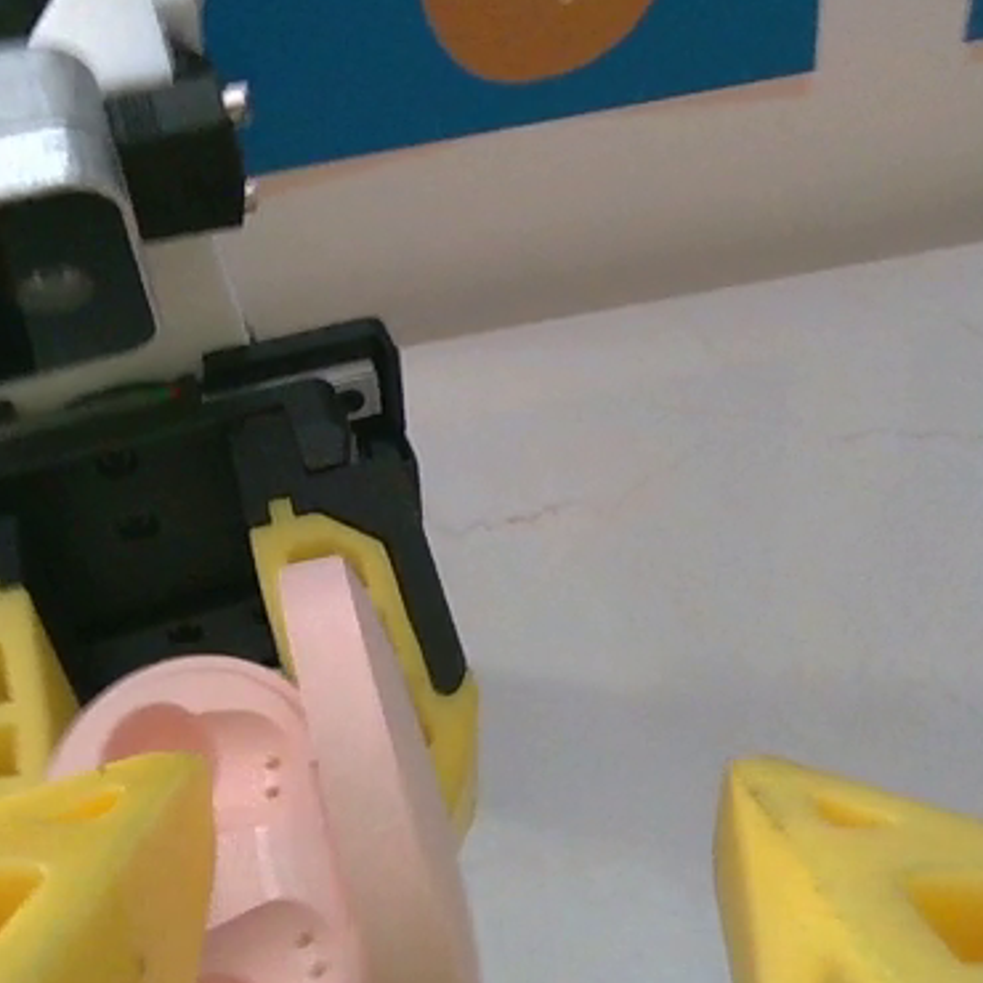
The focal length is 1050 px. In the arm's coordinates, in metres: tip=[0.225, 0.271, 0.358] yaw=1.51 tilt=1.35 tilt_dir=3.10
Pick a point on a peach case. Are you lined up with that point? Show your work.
Peach case: pixel (312, 936)
Spot straight below the gripper: (483, 883)
Error right in the image ~ -0.024 m
Error up in the image ~ 0.009 m (measured in the arm's xy plane; from this camera angle, the point appears below the landing spot)
Image right, in the arm's axes = (cos(yaw), sin(yaw)) = (cos(1.51), sin(1.51)) = (0.061, 0.998)
Image up, in the arm's axes = (-sin(yaw), cos(yaw)) = (-0.998, 0.061)
Move = error right * image right + error up * image up = -0.024 * (0.061, 0.998) + 0.009 * (-0.998, 0.061) = (-0.010, -0.023) m
New position = tip + move = (0.225, 0.271) + (-0.010, -0.023) = (0.215, 0.248) m
Distance to move = sqrt((-0.010)**2 + (-0.023)**2) = 0.025 m
Lined up (within 0.02 m)? 0.025 >= 0.02, so no
